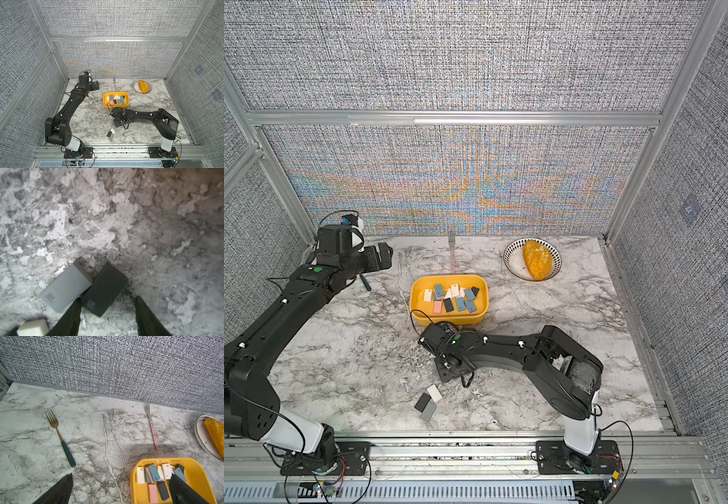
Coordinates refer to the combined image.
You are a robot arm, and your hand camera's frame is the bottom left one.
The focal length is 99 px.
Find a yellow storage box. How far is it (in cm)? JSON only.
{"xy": [133, 493], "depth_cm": 25.1}
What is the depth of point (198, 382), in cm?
42.4
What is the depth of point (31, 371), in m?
0.360
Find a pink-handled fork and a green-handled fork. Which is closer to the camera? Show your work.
Pink-handled fork: at (152, 430), depth: about 39.6 cm
Green-handled fork: at (61, 438), depth: about 30.7 cm
Comparison: 30.7 < 39.6
Closer to the camera: green-handled fork
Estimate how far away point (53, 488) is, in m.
0.077
